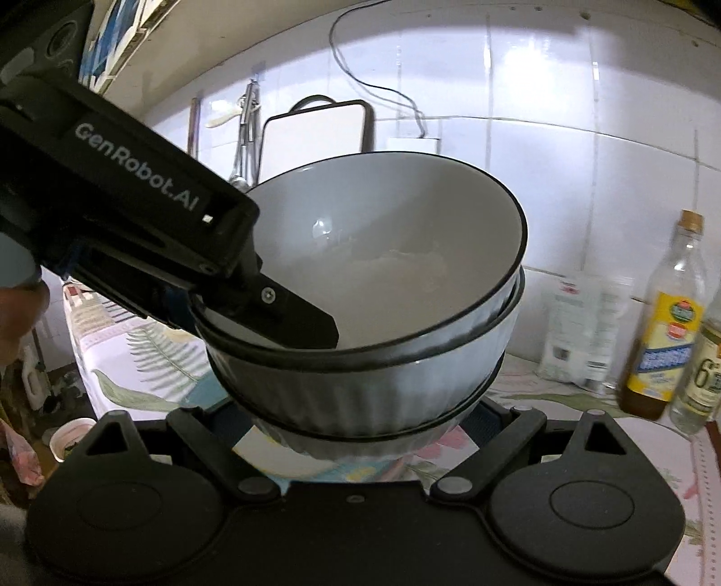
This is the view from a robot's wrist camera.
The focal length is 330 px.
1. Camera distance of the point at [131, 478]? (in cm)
5 cm
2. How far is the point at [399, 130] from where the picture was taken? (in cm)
47 cm
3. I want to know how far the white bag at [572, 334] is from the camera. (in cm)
36 cm
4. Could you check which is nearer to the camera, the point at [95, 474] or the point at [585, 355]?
the point at [95, 474]
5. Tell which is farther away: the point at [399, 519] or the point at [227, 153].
the point at [227, 153]
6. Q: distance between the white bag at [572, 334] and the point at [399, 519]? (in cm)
40 cm
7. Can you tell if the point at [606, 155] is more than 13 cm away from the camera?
yes
